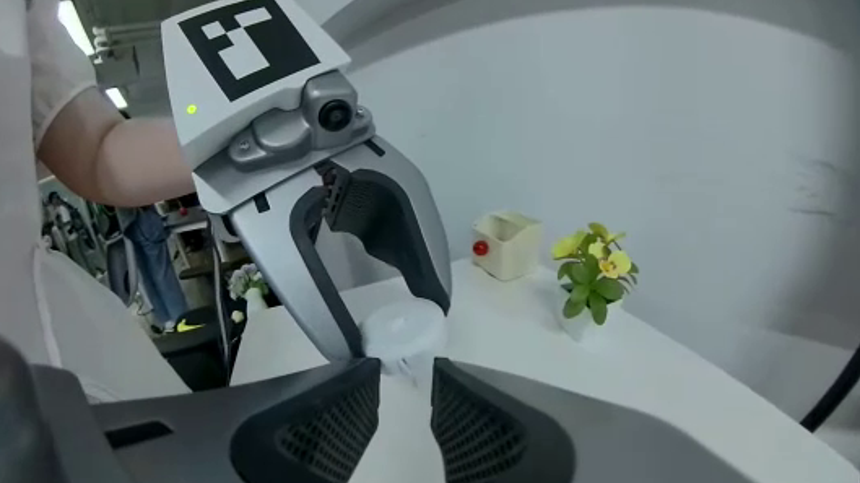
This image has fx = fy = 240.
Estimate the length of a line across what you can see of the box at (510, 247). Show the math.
Actual span ≈ 13.5 cm
Edges: (472, 247), (538, 247)
Apparent span = 538 - 472 = 66 px
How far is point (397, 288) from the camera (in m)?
0.48
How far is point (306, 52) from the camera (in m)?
0.11
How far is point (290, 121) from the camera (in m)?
0.12
